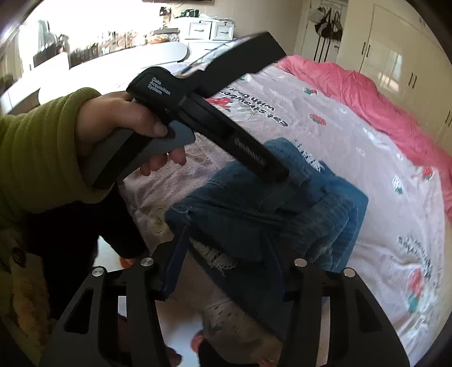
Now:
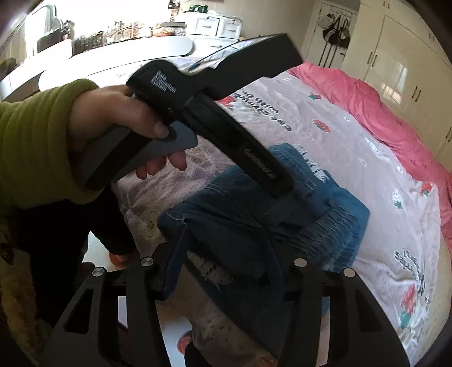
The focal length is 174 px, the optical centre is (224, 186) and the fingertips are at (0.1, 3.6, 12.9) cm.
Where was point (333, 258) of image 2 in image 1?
[330, 242]
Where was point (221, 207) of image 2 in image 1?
[222, 199]
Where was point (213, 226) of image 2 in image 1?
[215, 216]
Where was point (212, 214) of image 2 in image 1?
[214, 205]
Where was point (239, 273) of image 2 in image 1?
[241, 258]
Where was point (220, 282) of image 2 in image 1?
[224, 267]
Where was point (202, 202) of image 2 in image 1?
[204, 196]
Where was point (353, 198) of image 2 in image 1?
[350, 186]
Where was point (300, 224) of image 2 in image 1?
[296, 211]
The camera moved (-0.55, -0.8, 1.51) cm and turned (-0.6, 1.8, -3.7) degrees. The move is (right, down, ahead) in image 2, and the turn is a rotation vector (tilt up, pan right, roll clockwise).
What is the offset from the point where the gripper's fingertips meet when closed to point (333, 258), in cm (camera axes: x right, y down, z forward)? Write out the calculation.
Match in image 1: (330, 242)
Lens distortion: too large to triangulate
Depth ≈ 12.9 cm
Right of the camera ≈ 10.2 cm
Down from the camera ≈ 6.8 cm
Offset = (right, down, depth) − fingertips = (10.2, 6.8, 12.9) − (0.1, 3.6, 12.9) = (10.1, 3.2, 0.0) cm
Between the fingers? no
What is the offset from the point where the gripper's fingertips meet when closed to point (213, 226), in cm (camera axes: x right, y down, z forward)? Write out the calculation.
Match in image 1: (215, 216)
Lens distortion: small
With the camera's turn undone = (215, 216) rotated by (0.6, -1.8, 3.7) degrees = (208, 213)
Shift in y = 213 − 226 = -13 px
Pixels from centre = 213 − 186 = 27 px
Depth = (focal length × move down − pixels from centre × move ahead) / shift = (174 × (-0.8) − 27 × 1.51) / (-13) = (-139.2 − 40.77) / (-13) = -179.97 / (-13) = 13.8 cm
Right of the camera = (x − centre x) × depth / focal length = (213 − 224) × 13.8 / 174 = -0.9 cm
Down from the camera = (y − centre y) × depth / focal length = (226 − 186) × 13.8 / 174 = 3.2 cm
Offset = (right, down, depth) − fingertips = (-0.9, 3.2, 13.8) − (0.1, 3.6, 12.9) = (-1.0, -0.4, 0.9) cm
Between the fingers? maybe
